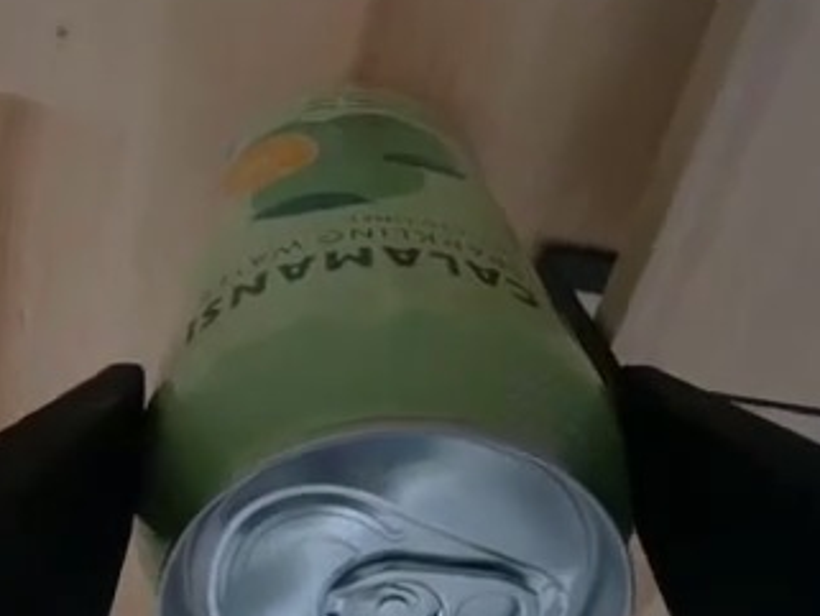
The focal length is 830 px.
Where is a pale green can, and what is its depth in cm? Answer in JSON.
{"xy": [379, 412], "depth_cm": 8.4}
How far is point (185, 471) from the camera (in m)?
0.091
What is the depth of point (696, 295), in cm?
15.9
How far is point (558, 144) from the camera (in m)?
0.194
